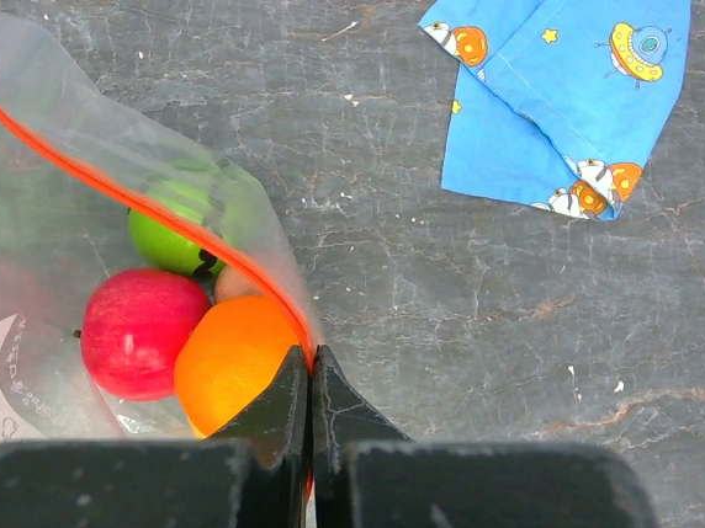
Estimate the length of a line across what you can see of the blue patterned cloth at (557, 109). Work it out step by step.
True span ≈ 18.0 cm
Endpoints: (452, 109), (671, 109)
Apparent span = 671 − 452 = 219 px
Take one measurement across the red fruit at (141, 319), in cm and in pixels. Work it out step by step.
True span ≈ 7.3 cm
Endpoints: (111, 392), (162, 271)
Apparent span = √((162 − 111)² + (392 − 271)²) = 131 px
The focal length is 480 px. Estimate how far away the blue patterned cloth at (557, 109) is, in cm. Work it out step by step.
Depth = focal length × true span / apparent span = 480 × 18.0 / 219 = 39.5 cm
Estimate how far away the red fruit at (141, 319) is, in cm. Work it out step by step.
Depth = focal length × true span / apparent span = 480 × 7.3 / 131 = 26.7 cm
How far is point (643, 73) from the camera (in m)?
0.391
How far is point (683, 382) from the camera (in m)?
0.415
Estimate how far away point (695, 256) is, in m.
0.418
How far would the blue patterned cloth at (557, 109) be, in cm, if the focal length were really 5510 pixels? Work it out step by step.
Depth = focal length × true span / apparent span = 5510 × 18.0 / 219 = 452.9 cm
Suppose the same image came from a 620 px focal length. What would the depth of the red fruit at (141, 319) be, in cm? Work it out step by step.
Depth = focal length × true span / apparent span = 620 × 7.3 / 131 = 34.5 cm
